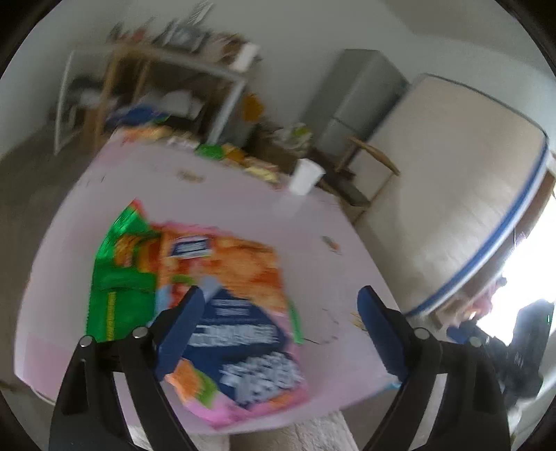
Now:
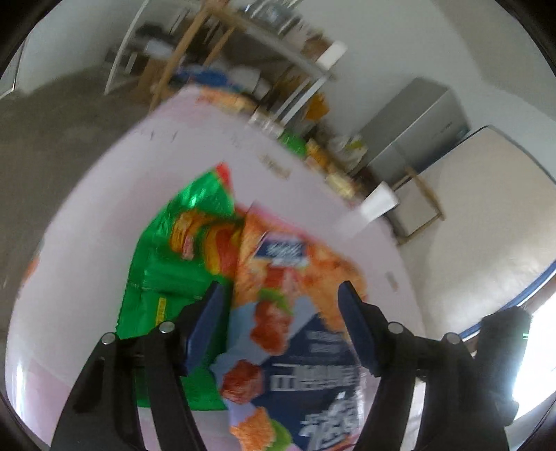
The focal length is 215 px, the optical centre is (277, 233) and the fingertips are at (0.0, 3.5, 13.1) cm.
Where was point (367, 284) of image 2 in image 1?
[280, 256]
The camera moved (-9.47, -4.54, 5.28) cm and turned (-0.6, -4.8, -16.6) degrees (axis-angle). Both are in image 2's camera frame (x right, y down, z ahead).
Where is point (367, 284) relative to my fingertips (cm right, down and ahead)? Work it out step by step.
Match in image 1: (280, 256)
Lens distortion: too large to triangulate
Estimated depth ≈ 30.2 cm
Right of the camera ≈ 13.8 cm
Down from the camera ≈ 7.7 cm
Offset = (right, down, depth) - fingertips = (13.8, 7.7, 30.2) - (0.0, 3.5, 13.1) = (13.8, 4.2, 17.1) cm
Would closing now pinch that exact spot? no
